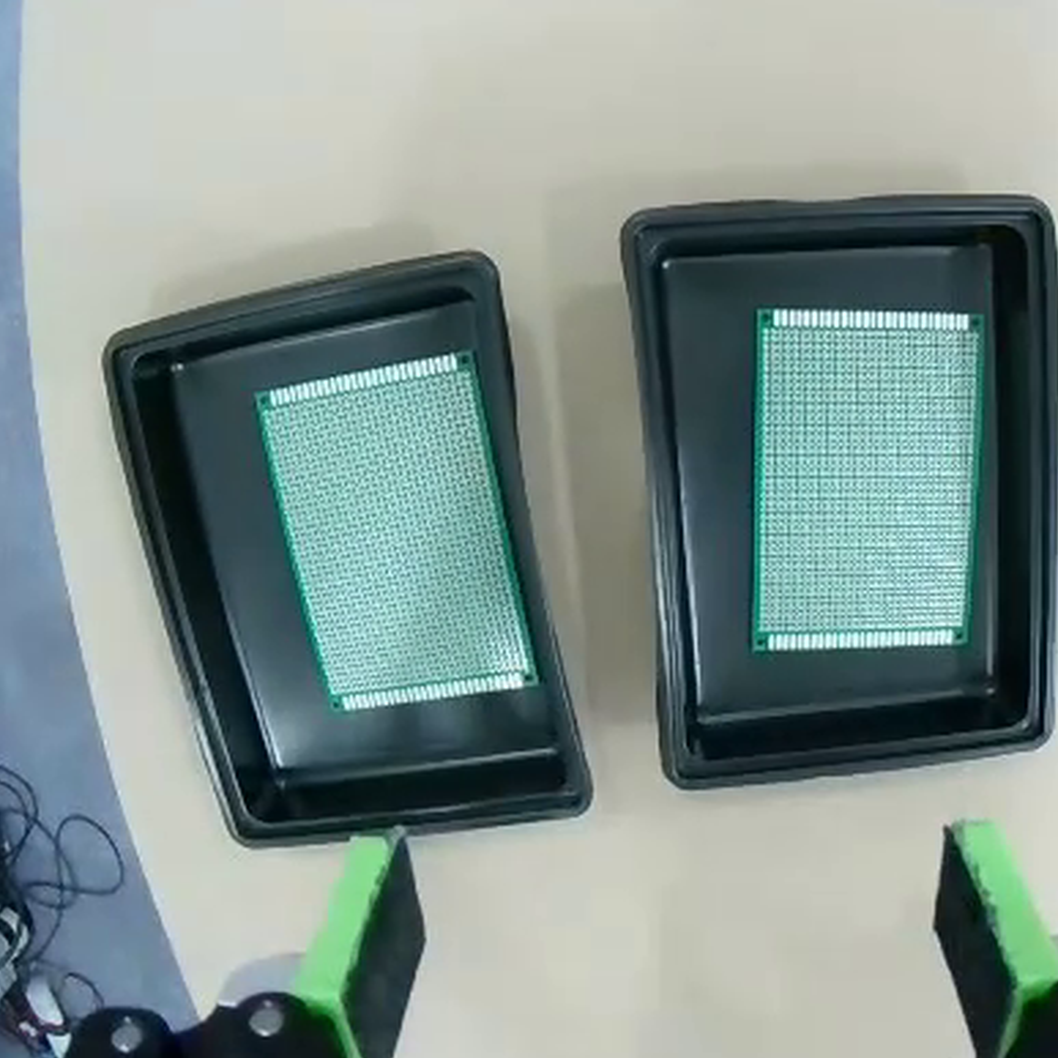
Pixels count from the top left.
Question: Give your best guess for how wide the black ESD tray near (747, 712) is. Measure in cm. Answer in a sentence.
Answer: From the image, the width of the black ESD tray near (747, 712) is estimated at 13.3 centimeters.

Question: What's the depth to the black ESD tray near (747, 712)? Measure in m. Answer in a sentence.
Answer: From where the picture was taken, the black ESD tray near (747, 712) is about 0.354 meters away.

